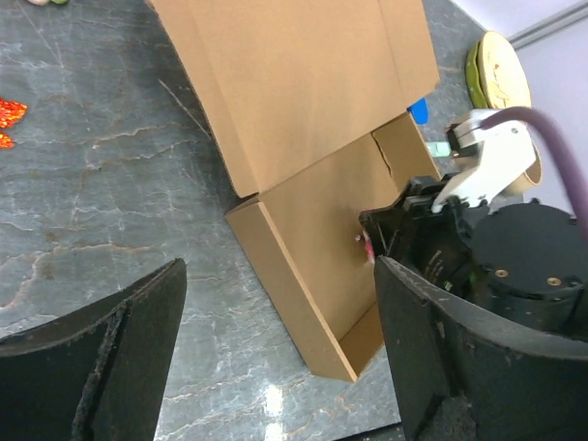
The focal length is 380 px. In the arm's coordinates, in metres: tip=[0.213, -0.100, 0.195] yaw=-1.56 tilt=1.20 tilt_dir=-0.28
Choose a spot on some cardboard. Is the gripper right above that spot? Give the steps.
Cardboard: pixel (299, 71)
Going straight down, the gripper lands at: (141, 286)
Gap right in the image ≈ 0.099 m
Gap up in the image ≈ 0.187 m
Image right, in the arm's axes = (cos(yaw), sin(yaw)) = (cos(-1.56), sin(-1.56)) = (0.011, -1.000)
Image up, in the arm's axes = (-sin(yaw), cos(yaw)) = (1.000, 0.011)
Move = gap right · image right + gap up · image up = 0.099 · (0.011, -1.000) + 0.187 · (1.000, 0.011) = (0.188, -0.097) m
Target = tip + move = (0.213, -0.100) + (0.188, -0.097) = (0.401, -0.197) m
Distance to move = √(0.188² + (-0.097)²) = 0.212 m
Lined up (within 0.02 m)? 0.212 ≥ 0.02, so no
